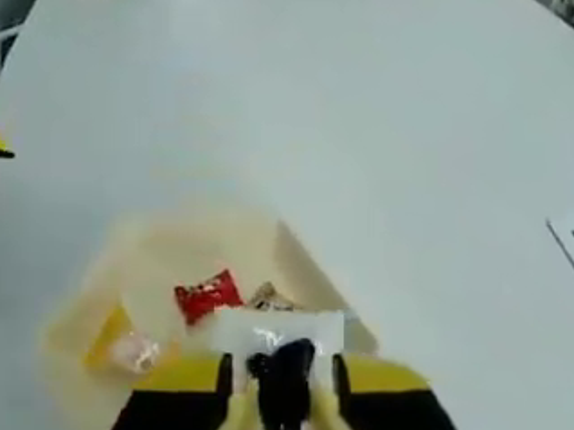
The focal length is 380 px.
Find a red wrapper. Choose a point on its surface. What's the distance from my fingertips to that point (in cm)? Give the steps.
Where the fingertips would meet: pixel (317, 342), depth: about 12.8 cm
Red wrapper: pixel (215, 292), depth: about 24.8 cm
Forward = object depth - fingertip depth = 24.8 - 12.8 = 12.0 cm
Right of the fingertips: about -6.0 cm
Down from the fingertips: about 1.5 cm
Straight-line distance = sqrt(forward^2 + right^2 + down^2) = sqrt(12.0^2 + (-6.0)^2 + 1.5^2) = 13.5 cm
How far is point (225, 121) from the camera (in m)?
0.379
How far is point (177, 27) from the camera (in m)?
0.502
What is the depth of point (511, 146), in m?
0.384
